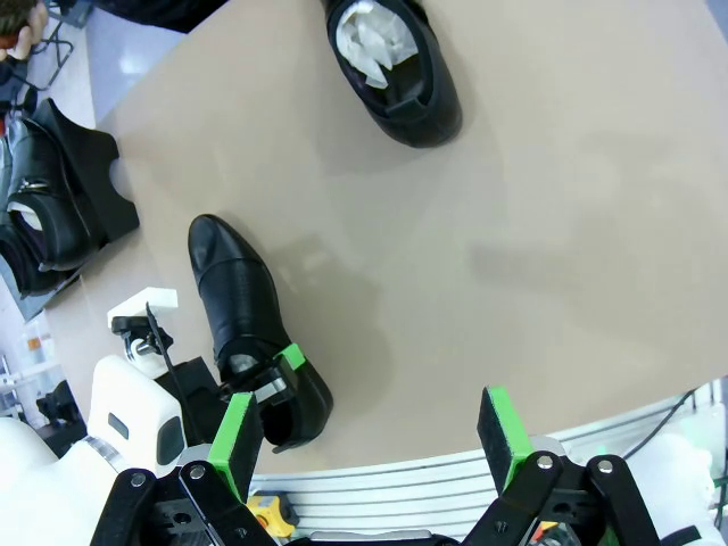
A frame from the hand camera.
Range to the stuffed shoe seen at 393,63? Report lengths in centimeters. -> around 31.6 centimetres
The gripped shoe seen at 245,302 — depth? Report lengths in centimeters. -> around 40.5 centimetres
The surface at 74,198 or the surface at 516,165, which one's closer? -> the surface at 516,165
Let me know whether the black stand seen at 96,170 is farther from the camera than 28 centimetres. Answer yes or no. -> yes
Which is closer to where the photo was taken from, the surface at 673,101 or the surface at 283,130? -> the surface at 673,101
Quick one: depth of the surface at 669,46? Report lengths in centimeters. -> around 25.6 centimetres
Is the surface at 688,239 nearer than 12 centimetres to the camera or not? Answer yes or no. -> no
